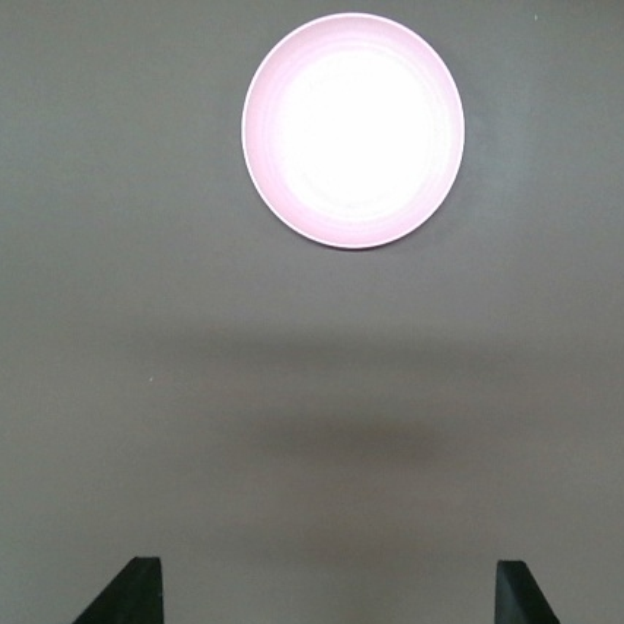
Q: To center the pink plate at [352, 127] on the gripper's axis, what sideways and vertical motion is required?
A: Move the gripper 0.3 cm to the left and 23.9 cm up.
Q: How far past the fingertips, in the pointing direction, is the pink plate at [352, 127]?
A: Something like 37.1 cm.
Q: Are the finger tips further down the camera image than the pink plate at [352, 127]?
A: Yes.
